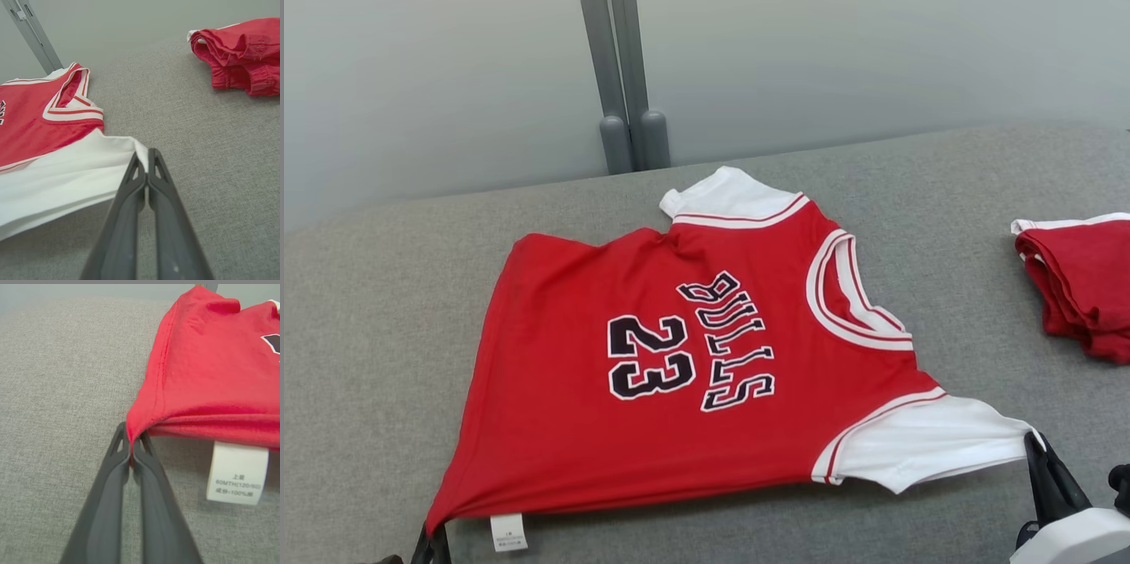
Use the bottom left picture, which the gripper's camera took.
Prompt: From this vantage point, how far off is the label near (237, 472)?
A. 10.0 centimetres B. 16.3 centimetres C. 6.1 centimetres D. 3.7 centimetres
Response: A.

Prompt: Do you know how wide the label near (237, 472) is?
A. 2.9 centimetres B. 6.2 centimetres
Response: A.

